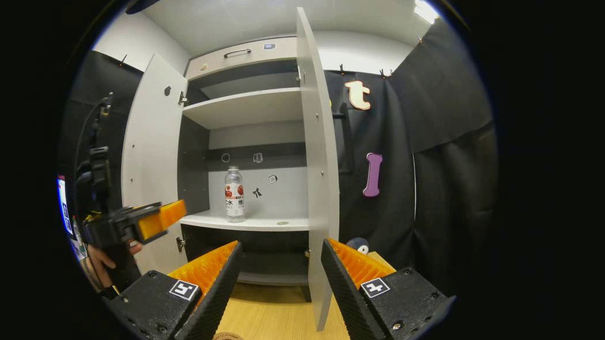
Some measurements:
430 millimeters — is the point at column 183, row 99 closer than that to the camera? No
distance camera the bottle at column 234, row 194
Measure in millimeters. 584 millimeters
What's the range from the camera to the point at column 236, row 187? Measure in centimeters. 59.2 centimeters
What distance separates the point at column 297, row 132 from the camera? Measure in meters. 0.800 meters
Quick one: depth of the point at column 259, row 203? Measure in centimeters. 77.9 centimeters
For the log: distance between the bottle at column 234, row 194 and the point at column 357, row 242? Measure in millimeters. 476 millimeters
